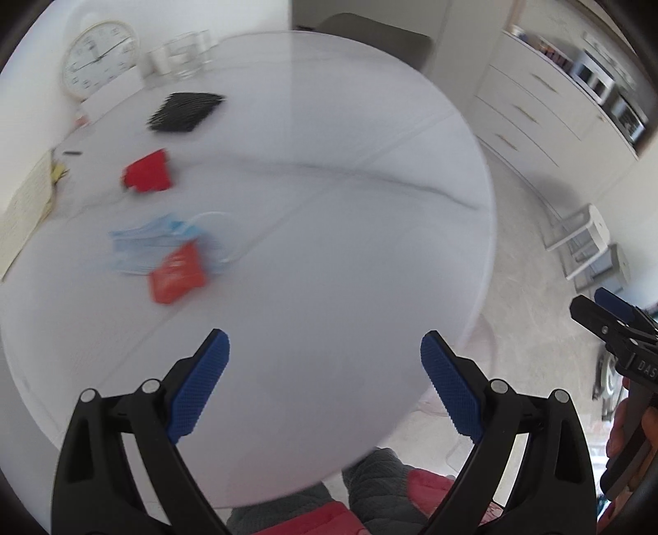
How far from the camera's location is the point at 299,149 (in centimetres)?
34.3

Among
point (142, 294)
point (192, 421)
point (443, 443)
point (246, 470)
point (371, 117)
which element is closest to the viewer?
point (192, 421)

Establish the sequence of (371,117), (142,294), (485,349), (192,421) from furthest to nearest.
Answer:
(485,349) > (371,117) > (142,294) > (192,421)

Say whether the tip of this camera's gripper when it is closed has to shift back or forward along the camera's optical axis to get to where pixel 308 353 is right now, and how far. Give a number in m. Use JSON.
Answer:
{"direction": "forward", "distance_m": 0.111}

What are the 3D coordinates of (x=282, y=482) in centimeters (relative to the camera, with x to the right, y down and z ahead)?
(-4.2, 21.8, 18.7)

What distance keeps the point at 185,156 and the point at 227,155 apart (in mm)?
79

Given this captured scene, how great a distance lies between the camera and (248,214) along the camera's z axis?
0.297m

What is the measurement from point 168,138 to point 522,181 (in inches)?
85.24

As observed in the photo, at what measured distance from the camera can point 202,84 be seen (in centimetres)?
43.5

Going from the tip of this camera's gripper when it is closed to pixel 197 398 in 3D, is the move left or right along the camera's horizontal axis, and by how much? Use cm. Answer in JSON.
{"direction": "left", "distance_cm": 4.5}

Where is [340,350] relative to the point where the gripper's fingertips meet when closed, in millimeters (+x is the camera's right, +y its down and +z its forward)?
(17, 46, 114)

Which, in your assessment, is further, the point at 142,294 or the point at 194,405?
the point at 142,294

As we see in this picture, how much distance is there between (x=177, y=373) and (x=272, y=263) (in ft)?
0.677

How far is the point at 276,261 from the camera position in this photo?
276mm

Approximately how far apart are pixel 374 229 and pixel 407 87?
417 mm

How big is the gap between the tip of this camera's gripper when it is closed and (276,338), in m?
0.129

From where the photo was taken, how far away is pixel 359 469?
1.845 feet

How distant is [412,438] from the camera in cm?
83.0

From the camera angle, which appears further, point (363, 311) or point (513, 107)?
point (513, 107)

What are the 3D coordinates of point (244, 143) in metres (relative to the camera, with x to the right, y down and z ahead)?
(-0.122, -0.195, 0.346)

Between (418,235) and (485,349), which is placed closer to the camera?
(418,235)

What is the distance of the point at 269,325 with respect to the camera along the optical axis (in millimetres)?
250

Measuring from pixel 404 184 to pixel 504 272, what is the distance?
1200 millimetres

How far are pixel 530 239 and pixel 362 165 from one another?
1566mm

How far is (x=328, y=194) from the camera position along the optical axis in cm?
31.3

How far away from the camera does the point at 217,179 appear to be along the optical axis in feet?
1.042

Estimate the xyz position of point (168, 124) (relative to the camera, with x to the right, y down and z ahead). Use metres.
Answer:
(-0.280, -0.261, 0.339)
